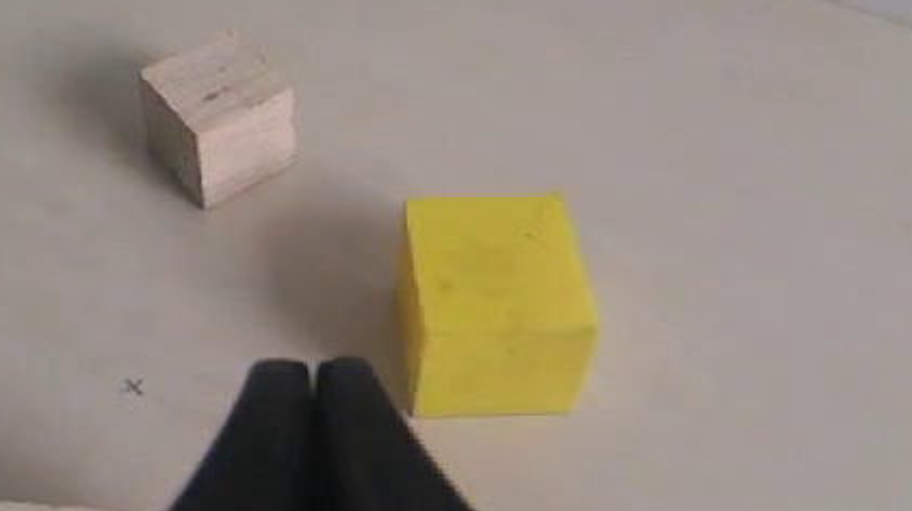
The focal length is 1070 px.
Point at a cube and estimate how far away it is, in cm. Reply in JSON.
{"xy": [499, 312], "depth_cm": 37.2}
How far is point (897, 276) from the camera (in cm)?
45.6
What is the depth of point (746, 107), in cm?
52.4
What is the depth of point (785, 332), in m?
0.436
